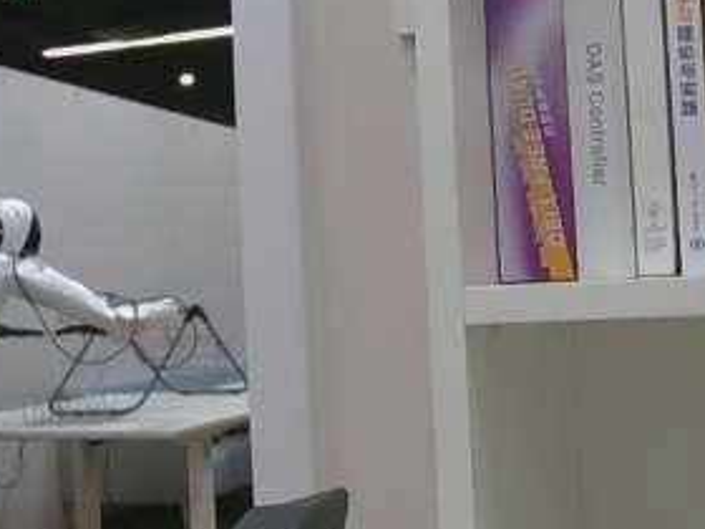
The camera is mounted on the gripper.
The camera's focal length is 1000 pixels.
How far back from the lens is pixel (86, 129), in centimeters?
497 cm.
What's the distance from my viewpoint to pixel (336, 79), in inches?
31 in.
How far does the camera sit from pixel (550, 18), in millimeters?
518 mm.
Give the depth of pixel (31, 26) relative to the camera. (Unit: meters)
7.30 m.
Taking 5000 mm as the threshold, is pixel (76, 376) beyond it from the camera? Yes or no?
No.
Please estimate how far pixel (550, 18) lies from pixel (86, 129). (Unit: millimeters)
4673 mm.
